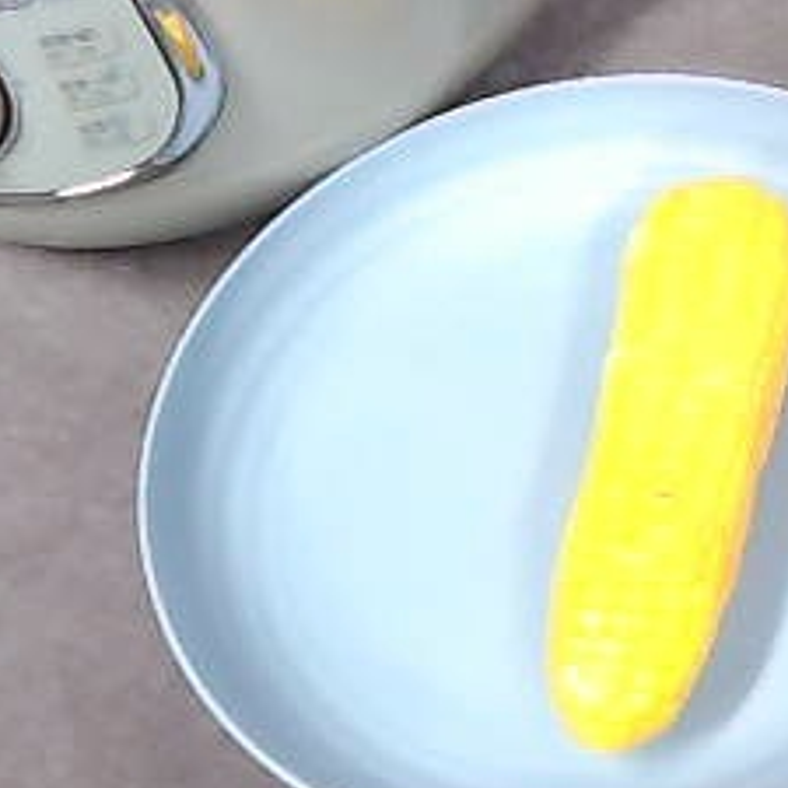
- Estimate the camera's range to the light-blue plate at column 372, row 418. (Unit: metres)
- Somewhere near 0.382 m.
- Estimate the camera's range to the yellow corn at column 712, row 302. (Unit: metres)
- Somewhere near 0.329 m.
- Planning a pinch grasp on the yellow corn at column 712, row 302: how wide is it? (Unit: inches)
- That'd be about 1.3 in.
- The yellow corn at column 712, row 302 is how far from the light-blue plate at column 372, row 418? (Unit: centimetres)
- I'd say 8.9 cm.
